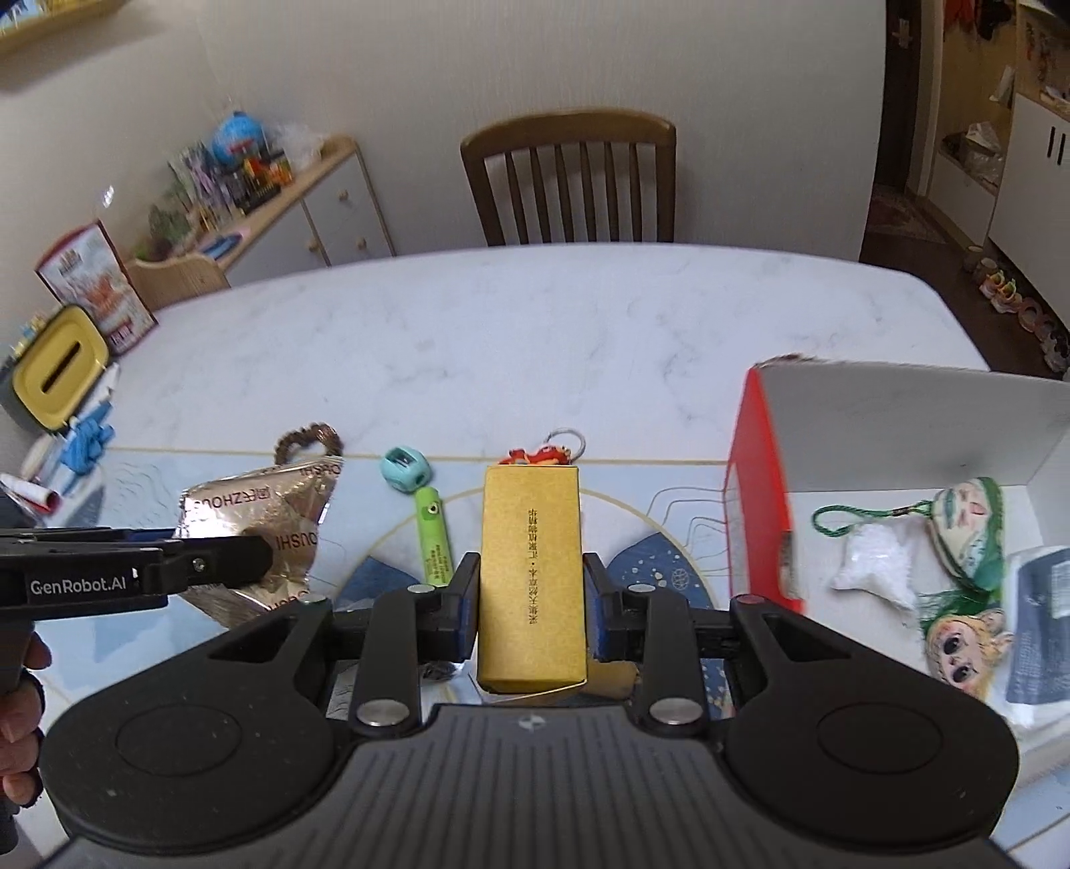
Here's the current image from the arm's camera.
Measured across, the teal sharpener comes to 3.3 cm.
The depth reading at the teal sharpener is 34.0 cm.
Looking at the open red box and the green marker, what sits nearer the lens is the open red box.
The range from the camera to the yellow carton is 12.6 cm.
